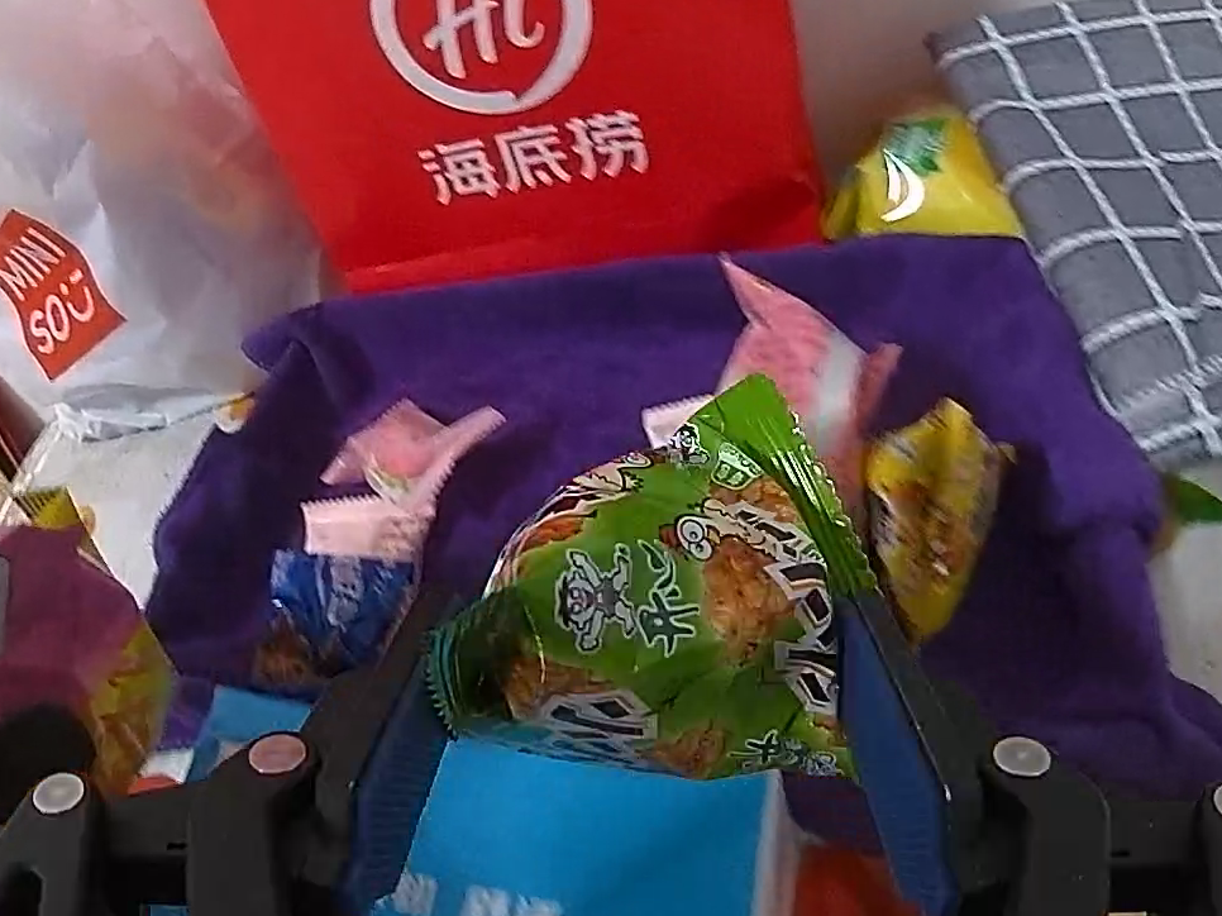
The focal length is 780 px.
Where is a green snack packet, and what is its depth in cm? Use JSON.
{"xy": [650, 626], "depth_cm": 10.7}
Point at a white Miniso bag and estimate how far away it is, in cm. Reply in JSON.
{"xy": [89, 198], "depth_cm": 27.2}
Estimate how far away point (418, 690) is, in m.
0.093
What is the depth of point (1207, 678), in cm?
17.9
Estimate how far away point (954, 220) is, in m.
0.298
